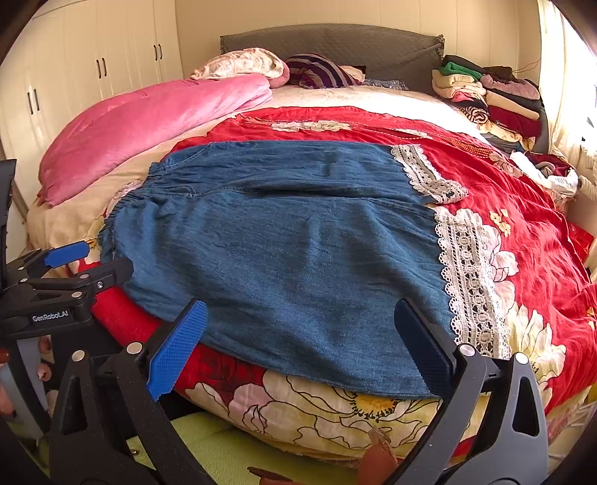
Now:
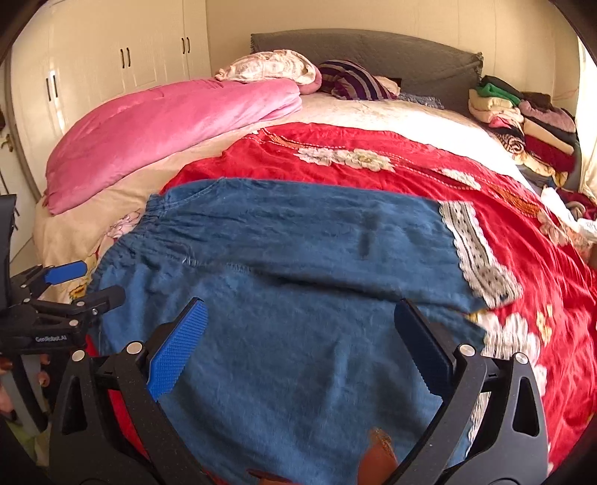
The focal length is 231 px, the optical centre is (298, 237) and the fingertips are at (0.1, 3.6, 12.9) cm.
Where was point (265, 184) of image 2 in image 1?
[247, 144]
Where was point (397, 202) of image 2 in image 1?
[354, 147]
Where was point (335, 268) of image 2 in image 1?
[305, 179]
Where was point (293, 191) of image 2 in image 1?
[268, 146]
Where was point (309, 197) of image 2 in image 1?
[281, 148]
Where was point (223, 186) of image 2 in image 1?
[213, 148]
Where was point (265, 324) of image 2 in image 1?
[254, 216]
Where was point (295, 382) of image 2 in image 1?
[280, 249]
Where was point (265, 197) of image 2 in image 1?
[247, 151]
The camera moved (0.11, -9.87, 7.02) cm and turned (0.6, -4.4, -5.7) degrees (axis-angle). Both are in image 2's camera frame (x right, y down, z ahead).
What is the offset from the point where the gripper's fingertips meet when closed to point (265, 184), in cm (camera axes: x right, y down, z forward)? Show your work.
Same point in image 1: (247, 144)
Lens distortion: too large to triangulate
Depth ~ 33.7 cm
Right of the camera ~ -4.9 cm
Down from the camera ~ -8.0 cm
Offset = (right, down, depth) - fingertips = (-4.9, -8.0, 33.7) - (0.1, 3.6, 12.9) = (-5.0, -11.6, 20.8) cm
Between the fingers? no
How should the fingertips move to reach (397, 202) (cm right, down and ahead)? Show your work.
Same point in image 1: (354, 147)
Lens distortion: too large to triangulate
Depth ~ 32.1 cm
Right of the camera ~ 15.0 cm
Down from the camera ~ -5.4 cm
Offset = (right, down, depth) - fingertips = (15.0, -5.4, 32.1) - (0.1, 3.6, 12.9) = (14.9, -9.0, 19.2) cm
Between the fingers? no
